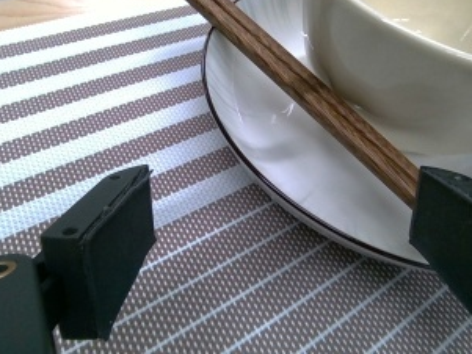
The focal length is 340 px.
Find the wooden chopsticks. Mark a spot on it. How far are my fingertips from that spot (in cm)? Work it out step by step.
Where the fingertips would meet: pixel (281, 188), depth: about 11.4 cm
Wooden chopsticks: pixel (312, 96), depth: about 13.5 cm
Ahead = object depth - fingertip depth = 13.5 - 11.4 = 2.1 cm
Right of the fingertips: about 1.4 cm
Down from the fingertips: about -3.5 cm
Straight-line distance = sqrt(ahead^2 + right^2 + down^2) = sqrt(2.1^2 + 1.4^2 + (-3.5)^2) = 4.3 cm
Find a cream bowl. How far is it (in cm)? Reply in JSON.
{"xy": [461, 65], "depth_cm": 8.9}
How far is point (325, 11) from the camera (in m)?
0.11
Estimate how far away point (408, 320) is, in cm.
12.2
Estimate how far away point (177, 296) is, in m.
0.12
